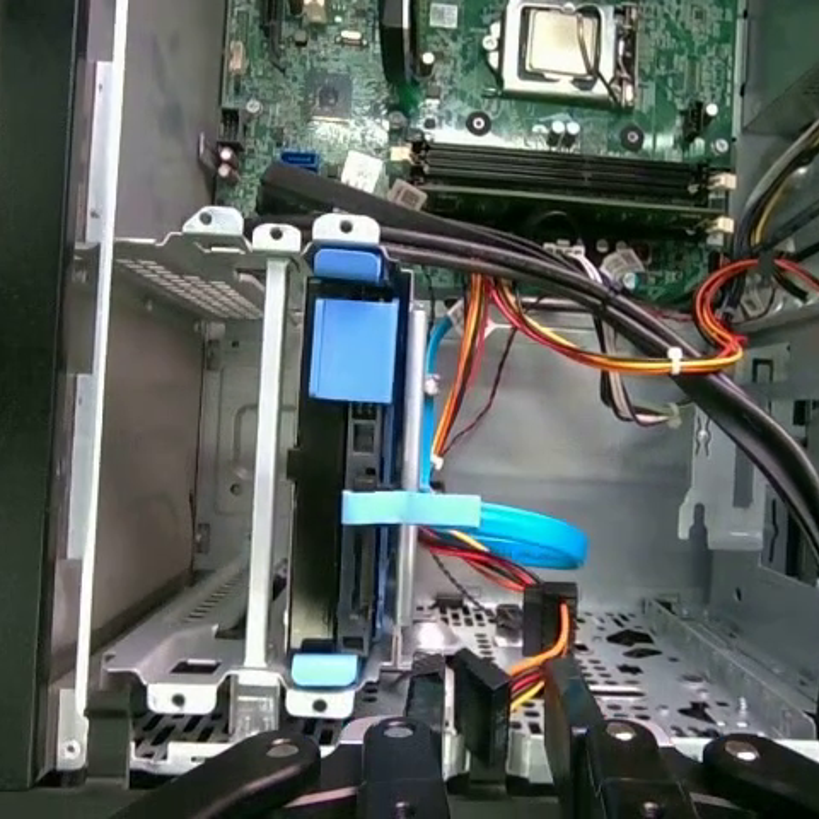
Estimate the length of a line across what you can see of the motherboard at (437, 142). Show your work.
True span ≈ 24.3 cm
Edges: (220, 136), (733, 152)
Span in pixels = sqrt((733 - 220)^2 + (152 - 136)^2) = 513 px
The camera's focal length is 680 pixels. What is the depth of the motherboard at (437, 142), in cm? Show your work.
Depth = focal length * true span / span in pixels = 680 * 24.3 / 513 = 32.2 cm
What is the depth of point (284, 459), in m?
0.181
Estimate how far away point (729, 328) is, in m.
0.307
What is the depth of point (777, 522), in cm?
33.0
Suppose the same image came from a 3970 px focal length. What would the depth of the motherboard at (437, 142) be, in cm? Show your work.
Depth = focal length * true span / span in pixels = 3970 * 24.3 / 513 = 188.1 cm
